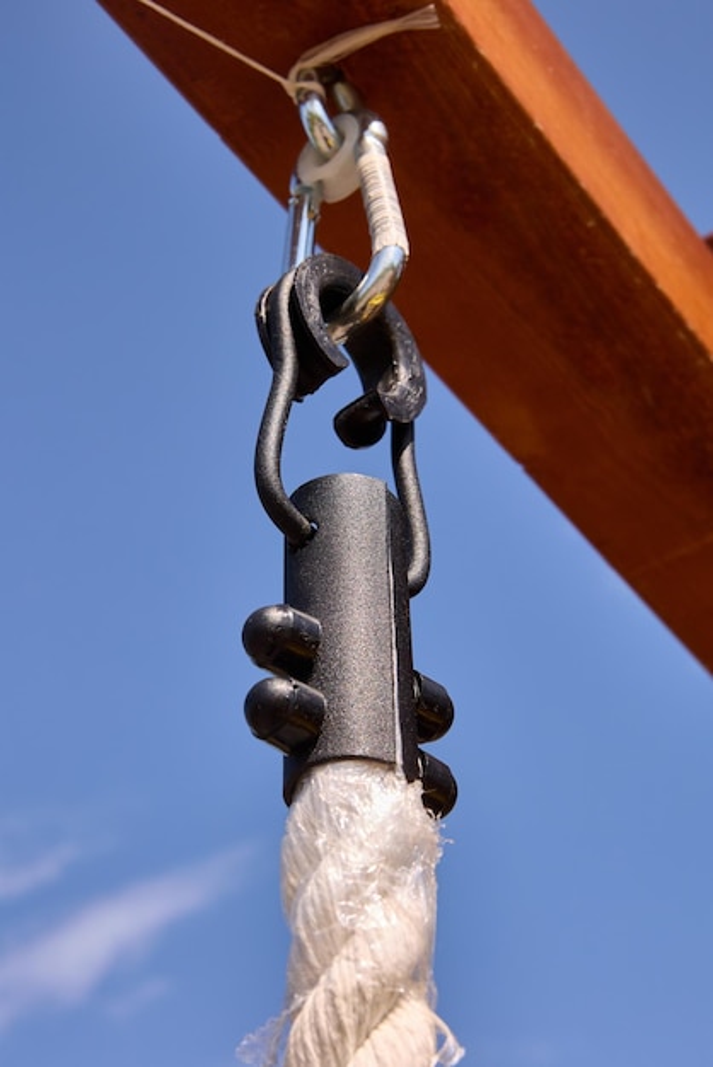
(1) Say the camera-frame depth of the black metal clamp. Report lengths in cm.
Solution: 43.2
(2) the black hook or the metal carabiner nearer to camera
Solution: black hook
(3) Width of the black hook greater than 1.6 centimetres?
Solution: yes
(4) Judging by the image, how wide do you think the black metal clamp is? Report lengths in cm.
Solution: 2.6
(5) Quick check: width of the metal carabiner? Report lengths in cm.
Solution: 2.6
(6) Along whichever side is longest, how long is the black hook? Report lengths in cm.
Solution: 7.0
